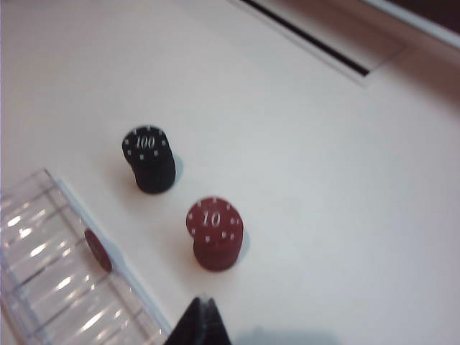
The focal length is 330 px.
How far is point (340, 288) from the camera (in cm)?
26.6
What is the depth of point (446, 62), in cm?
42.3
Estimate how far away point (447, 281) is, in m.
0.27
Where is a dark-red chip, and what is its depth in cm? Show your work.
Position in the image: (214, 223)
Opposite edges: (207, 197), (227, 267)
Size in pixels = √((227 - 207)² + (267 - 197)²) = 73 px
Real size ≈ 5.9 cm
Distance = focal length × real size / size in pixels = 330 × 5.9 / 73 = 26.7 cm
